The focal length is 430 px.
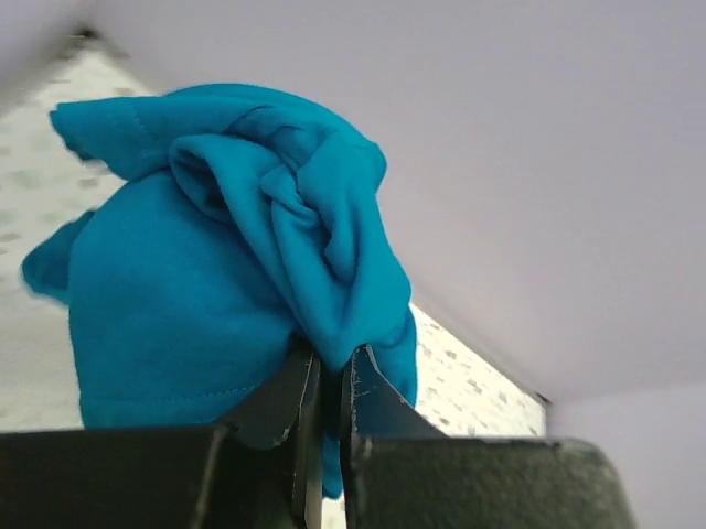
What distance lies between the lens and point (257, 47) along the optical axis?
545mm

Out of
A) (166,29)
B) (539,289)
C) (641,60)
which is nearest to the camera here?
(641,60)

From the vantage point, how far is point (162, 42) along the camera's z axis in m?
0.570

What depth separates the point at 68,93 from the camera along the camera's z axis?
51.2cm

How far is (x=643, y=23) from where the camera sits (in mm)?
428

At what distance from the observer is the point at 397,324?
139mm

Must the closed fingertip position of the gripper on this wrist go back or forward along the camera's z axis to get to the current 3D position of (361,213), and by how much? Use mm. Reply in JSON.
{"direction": "back", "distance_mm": 19}

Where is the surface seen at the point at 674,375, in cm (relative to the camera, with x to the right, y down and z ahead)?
(63.9, 21.8, 86.4)

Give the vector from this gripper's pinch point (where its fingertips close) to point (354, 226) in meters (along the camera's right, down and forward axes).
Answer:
(0.007, -0.037, -0.019)

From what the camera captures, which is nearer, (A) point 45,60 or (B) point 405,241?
(A) point 45,60

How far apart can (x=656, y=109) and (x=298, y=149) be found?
1.723 feet

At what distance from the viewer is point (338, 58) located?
53.2 cm

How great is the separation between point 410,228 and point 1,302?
0.544 meters

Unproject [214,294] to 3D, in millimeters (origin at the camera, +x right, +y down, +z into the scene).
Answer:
(-44, 8, 130)

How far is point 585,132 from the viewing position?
528 mm

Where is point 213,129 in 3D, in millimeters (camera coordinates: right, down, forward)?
(-47, -45, 138)

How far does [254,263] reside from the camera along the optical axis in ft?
0.439

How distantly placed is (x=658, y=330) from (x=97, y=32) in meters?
1.015

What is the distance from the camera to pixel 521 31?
45.9cm

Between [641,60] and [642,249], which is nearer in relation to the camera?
[641,60]

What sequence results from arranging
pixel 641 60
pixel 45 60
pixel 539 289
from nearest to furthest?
pixel 641 60
pixel 45 60
pixel 539 289

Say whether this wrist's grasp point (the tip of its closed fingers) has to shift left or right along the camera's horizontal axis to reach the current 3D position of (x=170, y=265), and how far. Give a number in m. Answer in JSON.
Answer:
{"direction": "left", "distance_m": 0.051}

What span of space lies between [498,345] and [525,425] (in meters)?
0.189

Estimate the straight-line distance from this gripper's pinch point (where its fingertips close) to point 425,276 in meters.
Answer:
0.679

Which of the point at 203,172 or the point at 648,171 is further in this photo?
the point at 648,171

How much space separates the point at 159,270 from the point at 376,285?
0.067m

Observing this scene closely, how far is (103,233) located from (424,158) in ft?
1.729
